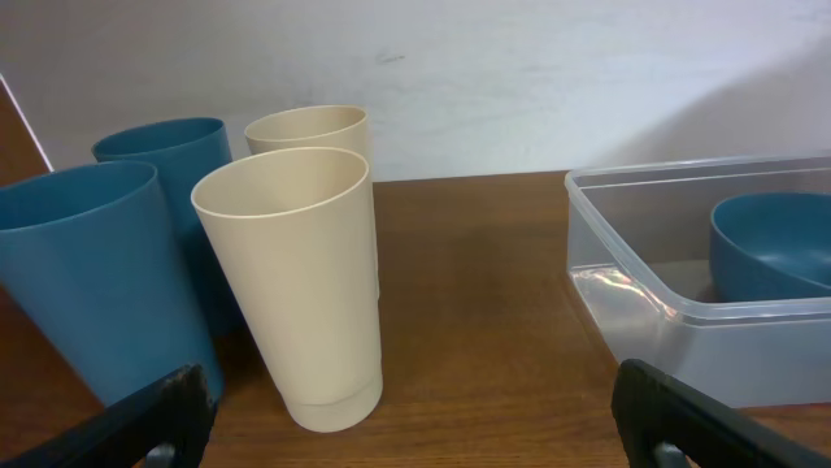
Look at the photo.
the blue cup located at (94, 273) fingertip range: 19.9cm.
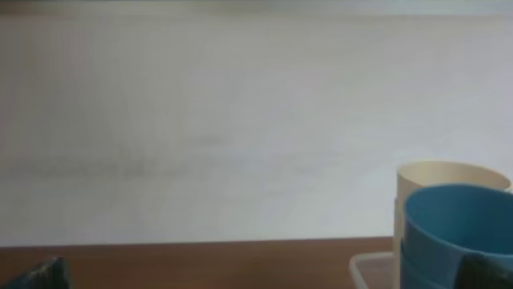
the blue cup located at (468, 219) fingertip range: 24.7cm.
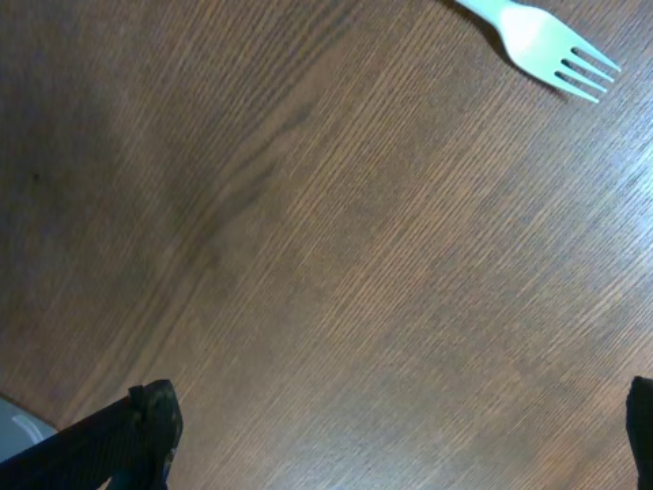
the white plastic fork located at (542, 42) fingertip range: 18.3cm.
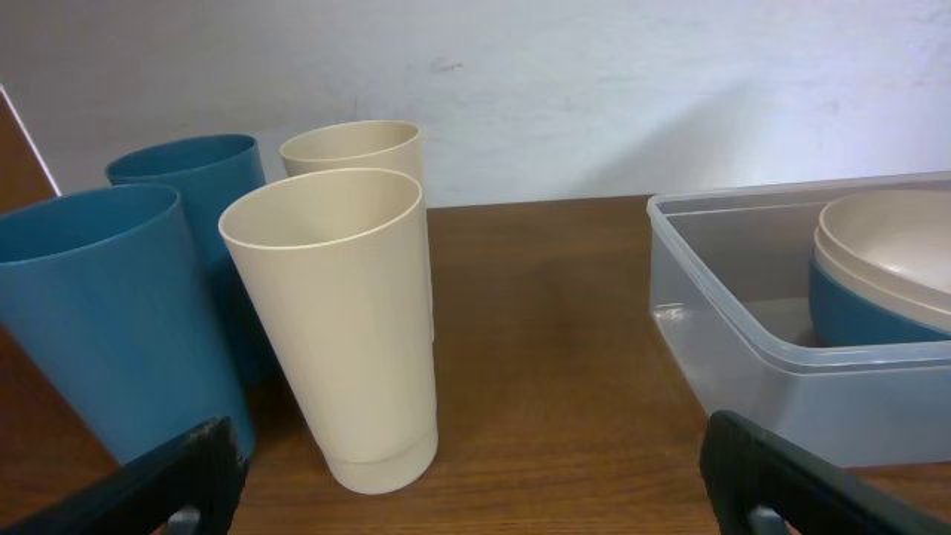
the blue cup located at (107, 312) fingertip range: 19.9cm.
